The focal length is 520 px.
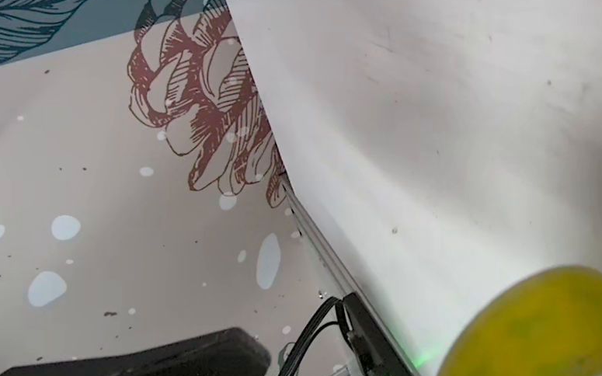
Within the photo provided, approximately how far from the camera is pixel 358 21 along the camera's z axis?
170 millimetres

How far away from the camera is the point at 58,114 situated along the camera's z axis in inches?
22.32

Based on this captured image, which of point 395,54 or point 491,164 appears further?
point 395,54

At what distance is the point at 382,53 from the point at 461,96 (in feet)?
0.153

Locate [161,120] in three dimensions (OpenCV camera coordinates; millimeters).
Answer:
(-129, -67, 590)

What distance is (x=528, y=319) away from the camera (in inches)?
3.05

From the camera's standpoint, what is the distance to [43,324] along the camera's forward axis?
636 mm

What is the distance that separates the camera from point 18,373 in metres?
0.179

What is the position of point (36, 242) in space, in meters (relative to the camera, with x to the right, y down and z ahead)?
(-0.231, 0.042, 0.606)

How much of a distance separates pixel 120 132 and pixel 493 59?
0.525m

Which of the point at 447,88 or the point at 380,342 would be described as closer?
the point at 447,88

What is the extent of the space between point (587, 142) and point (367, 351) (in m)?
0.288

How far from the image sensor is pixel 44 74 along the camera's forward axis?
0.552 metres

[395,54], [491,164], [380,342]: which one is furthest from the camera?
[380,342]

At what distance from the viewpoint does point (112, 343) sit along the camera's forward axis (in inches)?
26.16

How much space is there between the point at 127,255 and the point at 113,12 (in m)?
0.231

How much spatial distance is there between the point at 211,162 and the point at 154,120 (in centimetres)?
6.9

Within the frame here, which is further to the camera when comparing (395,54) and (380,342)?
(380,342)

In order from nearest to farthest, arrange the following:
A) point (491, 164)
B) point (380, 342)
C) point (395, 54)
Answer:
point (491, 164) < point (395, 54) < point (380, 342)

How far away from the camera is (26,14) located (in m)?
0.533

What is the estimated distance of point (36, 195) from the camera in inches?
23.22

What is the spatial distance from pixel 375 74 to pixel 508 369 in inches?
4.58

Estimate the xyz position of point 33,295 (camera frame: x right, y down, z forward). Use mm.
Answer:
(-237, 90, 623)
